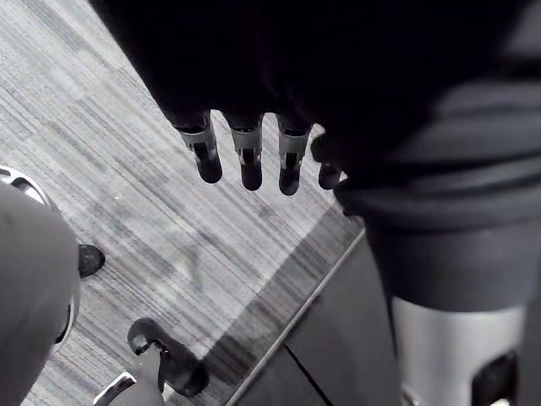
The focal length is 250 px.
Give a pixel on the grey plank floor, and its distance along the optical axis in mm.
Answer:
(128, 169), 565 mm

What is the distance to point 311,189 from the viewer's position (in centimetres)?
66.2

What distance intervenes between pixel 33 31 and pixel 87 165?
33.1 centimetres

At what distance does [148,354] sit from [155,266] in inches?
6.79

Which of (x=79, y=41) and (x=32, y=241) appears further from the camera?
(x=79, y=41)

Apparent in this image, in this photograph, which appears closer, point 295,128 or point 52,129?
point 295,128

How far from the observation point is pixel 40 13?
55.9cm

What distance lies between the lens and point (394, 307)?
0.080 meters

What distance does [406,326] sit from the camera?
0.077 m

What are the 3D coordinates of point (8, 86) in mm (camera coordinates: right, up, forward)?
(-577, 270, 535)

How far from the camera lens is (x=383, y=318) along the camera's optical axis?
24.1cm

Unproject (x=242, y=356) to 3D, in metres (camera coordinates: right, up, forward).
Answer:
(-0.082, -0.338, 0.599)

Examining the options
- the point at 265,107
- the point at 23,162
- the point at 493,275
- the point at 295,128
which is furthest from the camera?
the point at 23,162

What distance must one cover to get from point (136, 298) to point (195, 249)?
0.514 ft

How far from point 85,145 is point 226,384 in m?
0.617

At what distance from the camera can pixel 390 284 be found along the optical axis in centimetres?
7.7

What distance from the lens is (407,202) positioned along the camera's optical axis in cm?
6.1

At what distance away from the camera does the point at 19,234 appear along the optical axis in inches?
5.23
